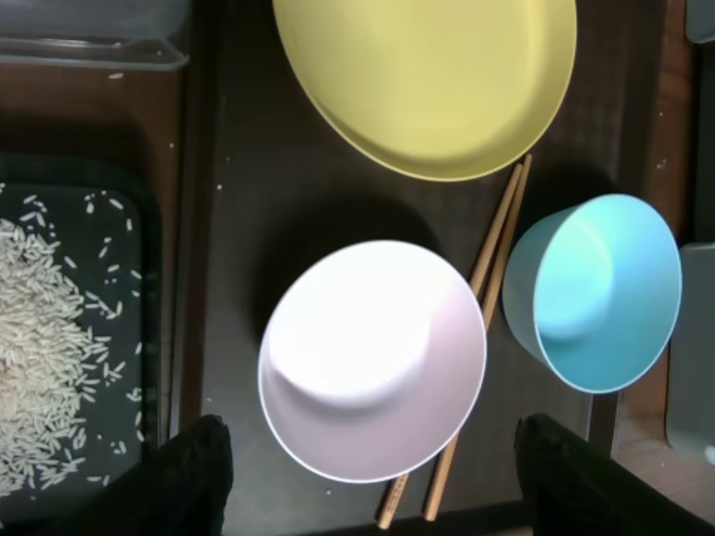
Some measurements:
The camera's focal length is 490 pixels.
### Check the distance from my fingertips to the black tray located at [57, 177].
Around 20 cm.

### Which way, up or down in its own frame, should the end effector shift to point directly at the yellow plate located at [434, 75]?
Up.

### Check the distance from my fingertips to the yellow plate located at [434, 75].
Around 24 cm.

